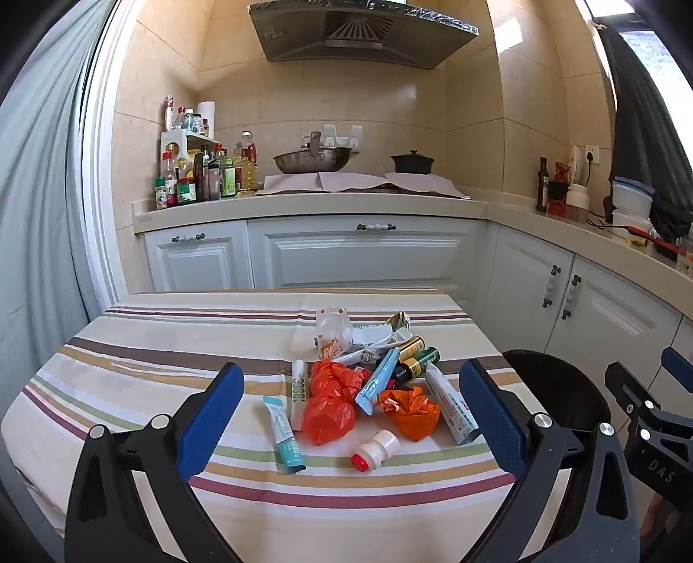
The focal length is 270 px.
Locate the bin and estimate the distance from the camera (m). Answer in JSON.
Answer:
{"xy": [559, 390], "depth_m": 0.391}

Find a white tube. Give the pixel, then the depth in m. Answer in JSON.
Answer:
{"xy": [453, 407], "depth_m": 0.218}

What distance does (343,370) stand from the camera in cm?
24.5

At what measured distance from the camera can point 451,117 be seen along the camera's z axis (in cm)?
113.0

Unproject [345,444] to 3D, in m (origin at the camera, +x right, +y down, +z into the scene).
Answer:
(-0.005, 0.140, 0.214)

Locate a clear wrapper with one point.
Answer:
(334, 329)

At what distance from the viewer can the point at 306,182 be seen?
0.85 metres

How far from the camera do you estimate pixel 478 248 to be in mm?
877

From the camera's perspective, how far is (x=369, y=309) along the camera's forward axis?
46.7cm

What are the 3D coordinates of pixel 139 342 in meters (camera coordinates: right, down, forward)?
(-0.349, 0.086, 0.331)

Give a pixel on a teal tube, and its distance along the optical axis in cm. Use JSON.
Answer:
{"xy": [284, 433], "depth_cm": 20.8}

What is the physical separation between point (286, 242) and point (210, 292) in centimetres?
32.8

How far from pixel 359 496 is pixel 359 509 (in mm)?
12

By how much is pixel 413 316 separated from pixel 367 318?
0.08 meters

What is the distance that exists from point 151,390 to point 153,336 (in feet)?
0.47

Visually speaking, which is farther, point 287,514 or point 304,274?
point 304,274

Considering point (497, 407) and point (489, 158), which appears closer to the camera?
point (497, 407)

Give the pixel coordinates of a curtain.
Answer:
(39,195)

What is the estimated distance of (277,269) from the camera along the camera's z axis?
818 millimetres

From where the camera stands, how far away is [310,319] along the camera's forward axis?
43.1 centimetres

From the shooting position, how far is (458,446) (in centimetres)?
20.3

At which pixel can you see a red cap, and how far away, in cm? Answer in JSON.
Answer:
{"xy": [359, 463], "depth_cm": 18.0}

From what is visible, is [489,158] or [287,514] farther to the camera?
[489,158]
